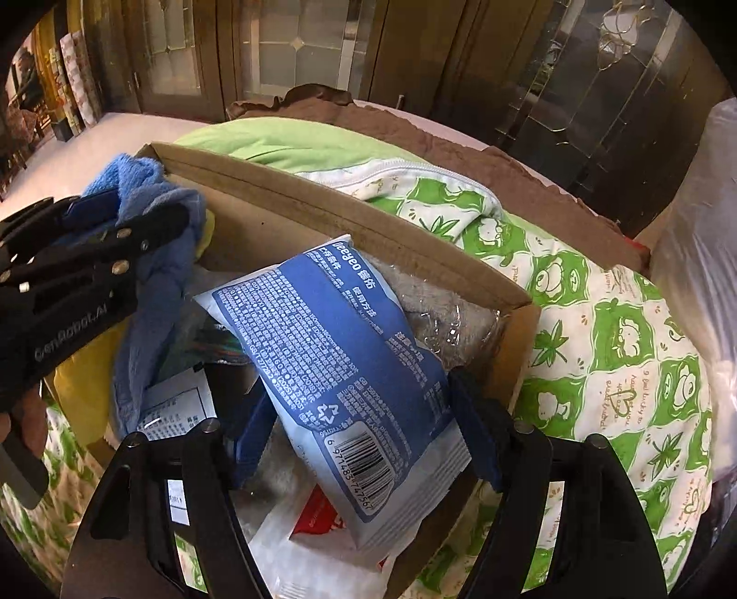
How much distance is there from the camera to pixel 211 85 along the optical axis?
802 mm

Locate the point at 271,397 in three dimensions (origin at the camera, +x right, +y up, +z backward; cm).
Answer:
(-3.2, -3.2, -8.8)

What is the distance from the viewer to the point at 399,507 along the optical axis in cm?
8.9

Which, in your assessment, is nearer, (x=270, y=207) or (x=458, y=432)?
(x=458, y=432)

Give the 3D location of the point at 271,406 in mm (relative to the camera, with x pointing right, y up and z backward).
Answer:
(-34, -37, -92)

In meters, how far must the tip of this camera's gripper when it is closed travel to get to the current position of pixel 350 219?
0.082

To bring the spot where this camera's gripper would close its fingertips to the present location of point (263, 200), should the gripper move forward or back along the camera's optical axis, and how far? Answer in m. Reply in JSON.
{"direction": "forward", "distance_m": 0.034}

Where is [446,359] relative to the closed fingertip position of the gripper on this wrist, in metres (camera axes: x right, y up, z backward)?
(0.038, 0.009, -0.002)

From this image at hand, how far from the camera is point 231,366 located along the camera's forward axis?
12.6cm

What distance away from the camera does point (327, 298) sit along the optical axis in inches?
4.32

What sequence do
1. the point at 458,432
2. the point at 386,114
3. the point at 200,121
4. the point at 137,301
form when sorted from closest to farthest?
1. the point at 137,301
2. the point at 458,432
3. the point at 386,114
4. the point at 200,121

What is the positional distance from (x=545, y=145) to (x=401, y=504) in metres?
0.866

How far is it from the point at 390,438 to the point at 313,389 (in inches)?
1.26

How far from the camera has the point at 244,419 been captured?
7.7 centimetres

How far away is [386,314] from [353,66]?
87.5 cm

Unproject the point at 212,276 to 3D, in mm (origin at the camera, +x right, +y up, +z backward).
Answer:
(-84, 14, -140)

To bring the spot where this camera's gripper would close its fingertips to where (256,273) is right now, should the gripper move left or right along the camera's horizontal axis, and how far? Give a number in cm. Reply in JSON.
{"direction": "left", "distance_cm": 4.6}

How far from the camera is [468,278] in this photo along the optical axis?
13.9cm

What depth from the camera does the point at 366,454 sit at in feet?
0.283

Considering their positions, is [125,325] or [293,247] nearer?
[125,325]

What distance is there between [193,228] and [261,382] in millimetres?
90

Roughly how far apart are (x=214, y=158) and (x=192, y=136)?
5.38 inches

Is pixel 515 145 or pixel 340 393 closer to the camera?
pixel 340 393

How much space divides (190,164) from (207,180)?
2.0cm

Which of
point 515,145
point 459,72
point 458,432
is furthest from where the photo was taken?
point 515,145

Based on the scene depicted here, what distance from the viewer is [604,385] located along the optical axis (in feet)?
0.352

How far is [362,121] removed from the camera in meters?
0.308
